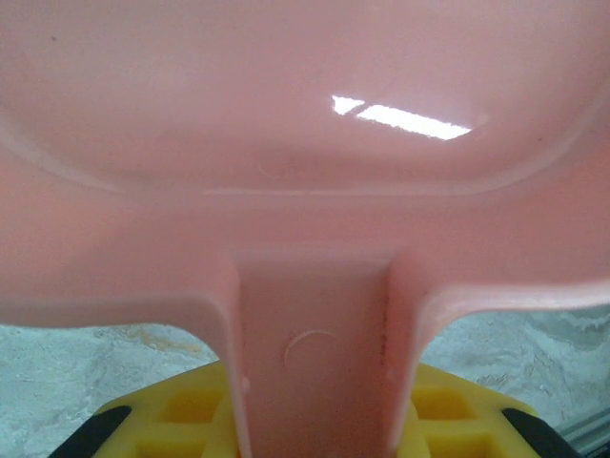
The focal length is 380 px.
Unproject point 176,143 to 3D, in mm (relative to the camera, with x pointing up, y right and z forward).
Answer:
(17, -26, 73)

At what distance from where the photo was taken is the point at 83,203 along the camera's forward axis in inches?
2.63

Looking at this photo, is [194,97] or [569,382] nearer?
[194,97]

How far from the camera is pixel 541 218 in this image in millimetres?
64

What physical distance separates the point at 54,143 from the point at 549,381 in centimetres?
59.8

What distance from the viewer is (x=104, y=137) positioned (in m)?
0.072

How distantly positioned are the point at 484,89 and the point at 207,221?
0.192 feet

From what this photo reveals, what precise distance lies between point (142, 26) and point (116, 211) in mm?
33

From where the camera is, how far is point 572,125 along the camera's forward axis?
0.237ft

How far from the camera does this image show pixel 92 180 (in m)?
0.073

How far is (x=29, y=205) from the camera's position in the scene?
63 mm

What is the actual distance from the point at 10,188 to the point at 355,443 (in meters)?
0.074

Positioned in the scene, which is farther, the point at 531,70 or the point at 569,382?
the point at 569,382

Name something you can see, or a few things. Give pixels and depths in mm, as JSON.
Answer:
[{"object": "dustpan", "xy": [305, 125], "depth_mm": 73}]

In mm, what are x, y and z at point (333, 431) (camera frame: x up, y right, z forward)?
(-34, 4, 63)

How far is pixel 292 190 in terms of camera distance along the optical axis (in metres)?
0.075

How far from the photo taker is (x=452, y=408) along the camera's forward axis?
6.9 centimetres
